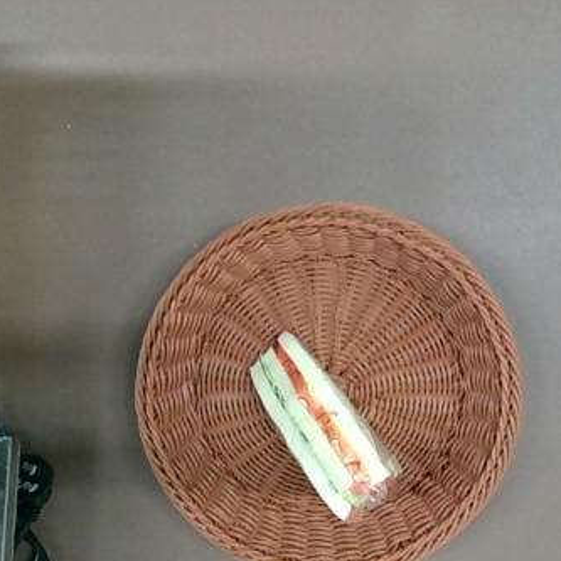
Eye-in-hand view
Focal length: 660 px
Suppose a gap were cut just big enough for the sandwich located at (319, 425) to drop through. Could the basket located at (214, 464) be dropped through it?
No.
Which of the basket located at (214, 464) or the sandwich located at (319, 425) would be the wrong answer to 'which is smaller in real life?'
The basket.
